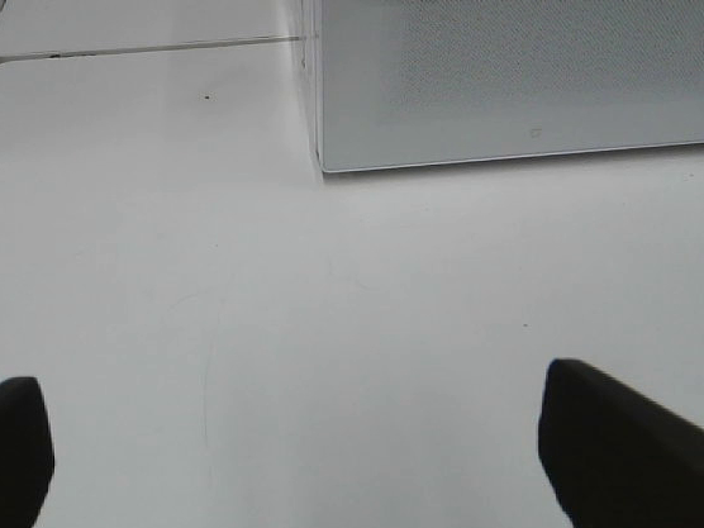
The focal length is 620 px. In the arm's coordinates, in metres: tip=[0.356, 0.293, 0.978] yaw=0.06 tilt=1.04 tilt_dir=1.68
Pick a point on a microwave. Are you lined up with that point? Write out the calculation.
Microwave: pixel (502, 90)
Spot straight below the gripper: below the picture
Gap right in the picture ≈ 0.146 m
Gap up in the picture ≈ 0.358 m
Picture right, in the arm's axes = (cos(yaw), sin(yaw)) = (cos(0.06), sin(0.06)) = (0.998, 0.060)
Picture up, in the arm's axes = (-sin(yaw), cos(yaw)) = (-0.060, 0.998)
Move = gap right × picture right + gap up × picture up = 0.146 × (0.998, 0.060) + 0.358 × (-0.060, 0.998) = (0.124, 0.366) m
Target = tip + move = (0.356, 0.293) + (0.124, 0.366) = (0.480, 0.659) m
Length of the move = √(0.124² + 0.366²) = 0.386 m
Lined up (within 0.02 m)? 0.386 ≥ 0.02, so no
